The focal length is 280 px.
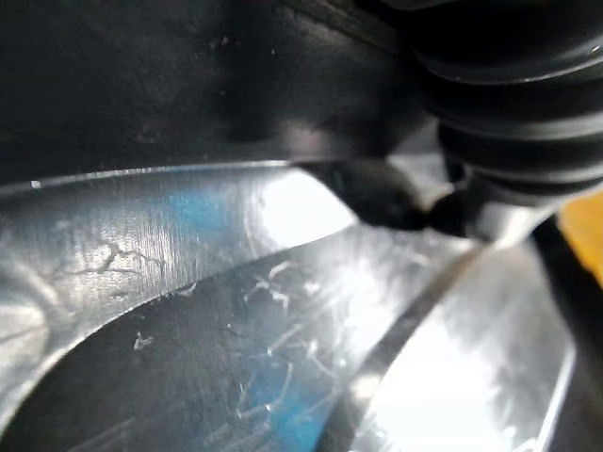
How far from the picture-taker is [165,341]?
0.070m

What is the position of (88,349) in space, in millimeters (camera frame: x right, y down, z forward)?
(-50, 26, 63)

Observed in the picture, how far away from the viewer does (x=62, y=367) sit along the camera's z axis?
0.060 metres

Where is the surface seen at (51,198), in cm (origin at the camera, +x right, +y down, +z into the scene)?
(-5.6, -0.8, 6.1)

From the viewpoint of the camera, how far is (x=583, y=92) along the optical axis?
0.053 metres

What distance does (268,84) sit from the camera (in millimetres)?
65

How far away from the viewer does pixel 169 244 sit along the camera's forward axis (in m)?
0.070

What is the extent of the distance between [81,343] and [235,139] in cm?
5.8

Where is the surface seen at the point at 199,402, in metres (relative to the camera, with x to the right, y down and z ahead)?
(-0.028, 0.042, 0.071)

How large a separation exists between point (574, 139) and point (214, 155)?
82 mm

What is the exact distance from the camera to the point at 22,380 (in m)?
0.056

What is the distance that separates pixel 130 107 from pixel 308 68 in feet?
0.128

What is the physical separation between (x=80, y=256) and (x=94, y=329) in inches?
0.66

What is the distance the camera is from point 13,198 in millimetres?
57

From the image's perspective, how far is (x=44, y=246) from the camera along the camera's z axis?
0.060m

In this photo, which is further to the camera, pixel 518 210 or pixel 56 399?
pixel 518 210

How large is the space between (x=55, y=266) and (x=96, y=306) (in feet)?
0.039

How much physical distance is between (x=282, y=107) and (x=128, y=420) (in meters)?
0.082

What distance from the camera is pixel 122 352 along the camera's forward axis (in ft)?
0.217
